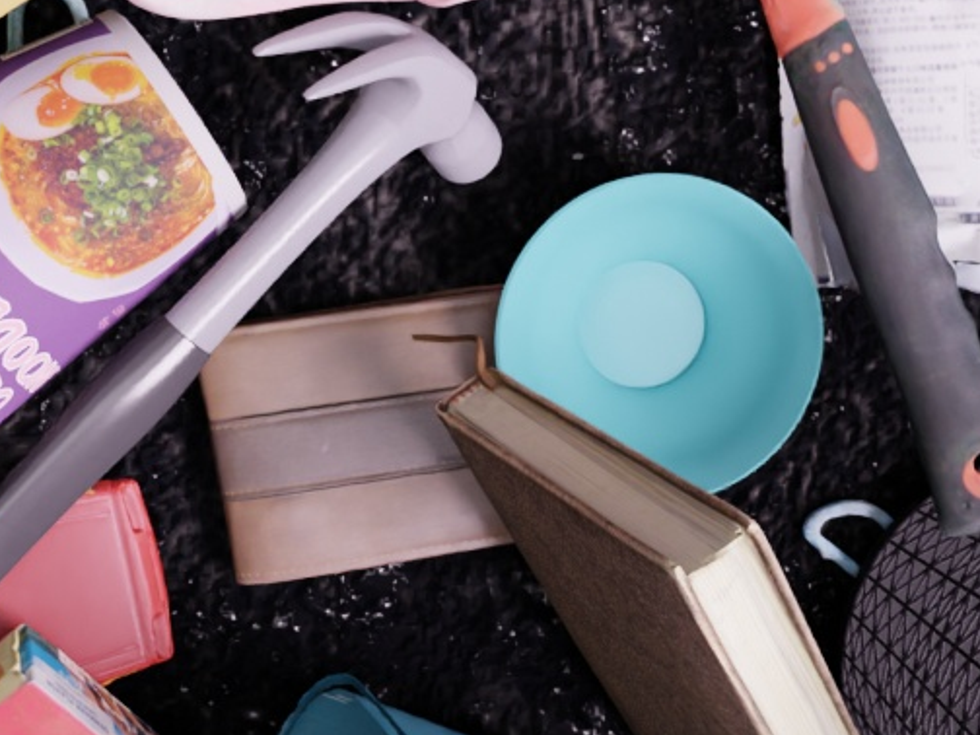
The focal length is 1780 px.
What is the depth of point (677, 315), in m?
0.65
